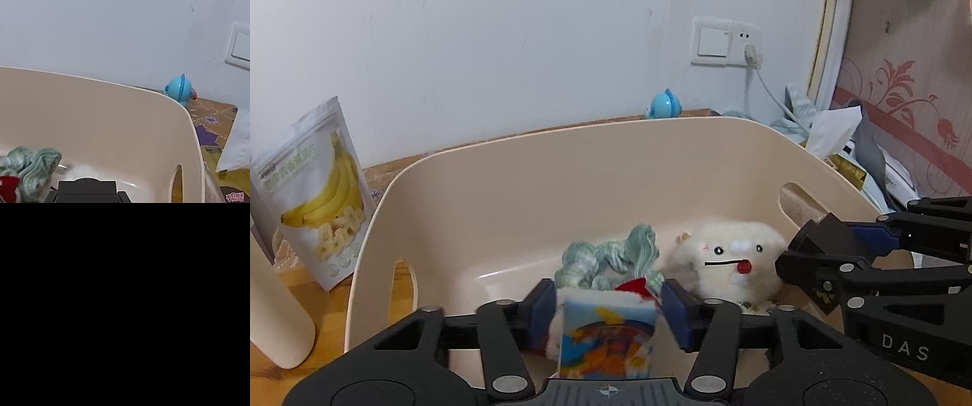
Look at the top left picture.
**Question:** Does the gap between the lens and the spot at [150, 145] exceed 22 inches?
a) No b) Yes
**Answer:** a)

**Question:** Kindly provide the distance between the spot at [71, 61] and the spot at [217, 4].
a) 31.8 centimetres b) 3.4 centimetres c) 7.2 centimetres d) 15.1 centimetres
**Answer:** a)

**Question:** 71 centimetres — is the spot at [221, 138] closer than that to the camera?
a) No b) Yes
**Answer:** b)

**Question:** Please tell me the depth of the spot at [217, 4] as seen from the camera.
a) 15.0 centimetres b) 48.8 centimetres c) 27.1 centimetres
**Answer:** b)

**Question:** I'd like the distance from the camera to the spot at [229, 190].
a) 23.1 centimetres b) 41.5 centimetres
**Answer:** a)

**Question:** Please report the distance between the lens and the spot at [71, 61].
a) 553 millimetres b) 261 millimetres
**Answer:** a)

